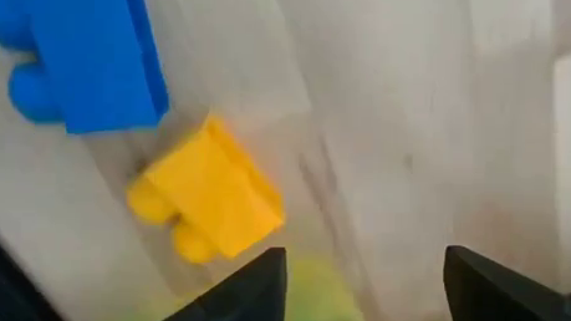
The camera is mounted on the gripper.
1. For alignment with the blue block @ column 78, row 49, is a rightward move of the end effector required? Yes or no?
No
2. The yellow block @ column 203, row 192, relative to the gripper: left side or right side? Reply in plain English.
It's left for the yellow block @ column 203, row 192.
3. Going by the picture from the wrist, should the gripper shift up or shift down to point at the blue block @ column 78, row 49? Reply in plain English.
Should be up.
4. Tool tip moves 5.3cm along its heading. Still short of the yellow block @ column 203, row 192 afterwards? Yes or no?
Yes
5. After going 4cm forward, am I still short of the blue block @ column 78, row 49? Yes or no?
Yes
